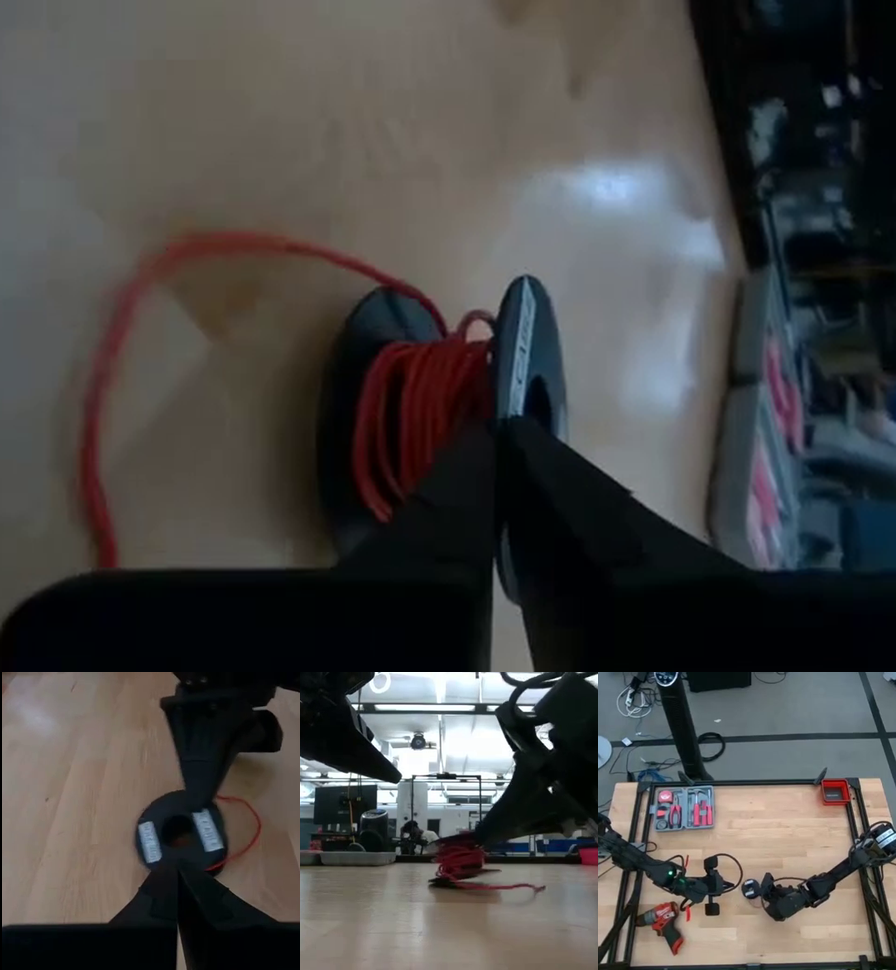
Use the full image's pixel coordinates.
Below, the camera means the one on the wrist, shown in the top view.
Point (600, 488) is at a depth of 76 mm.
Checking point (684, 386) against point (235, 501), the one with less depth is point (235, 501).
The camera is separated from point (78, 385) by 91 mm.
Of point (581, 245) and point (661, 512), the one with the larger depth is point (661, 512).
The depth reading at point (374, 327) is 137 mm.
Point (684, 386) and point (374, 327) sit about 273 mm from each other.
